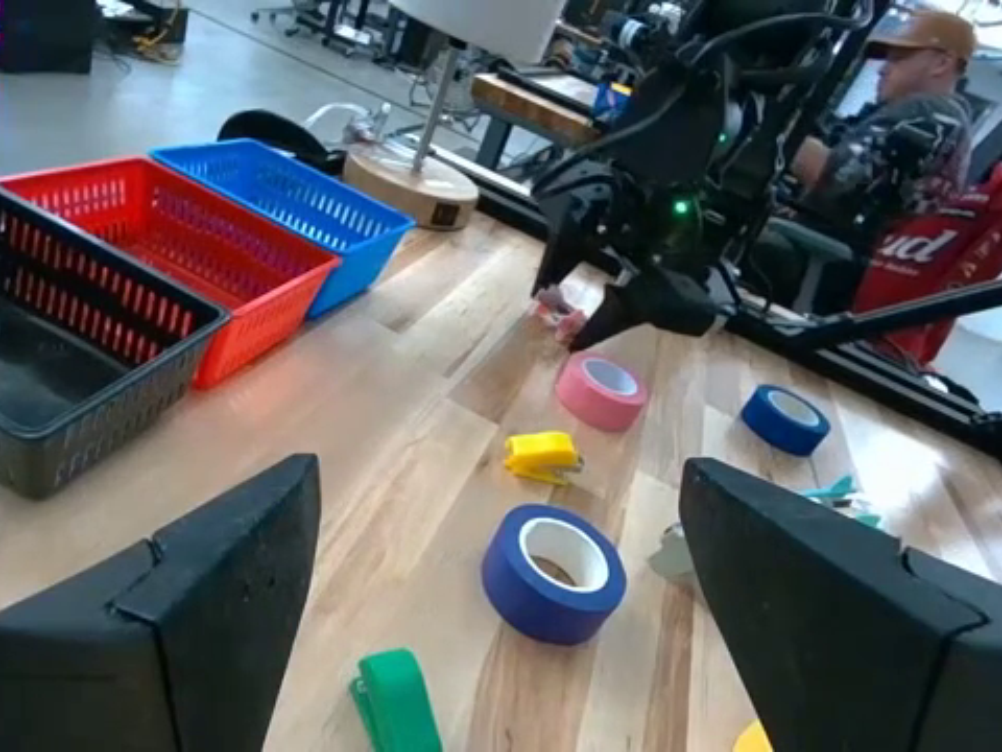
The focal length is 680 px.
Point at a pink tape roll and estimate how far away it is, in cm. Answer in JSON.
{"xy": [602, 393], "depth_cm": 45.4}
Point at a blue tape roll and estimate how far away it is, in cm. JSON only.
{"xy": [552, 608], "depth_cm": 28.5}
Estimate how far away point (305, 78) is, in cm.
460.7
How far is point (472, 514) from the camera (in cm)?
34.8
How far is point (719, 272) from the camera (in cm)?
74.5
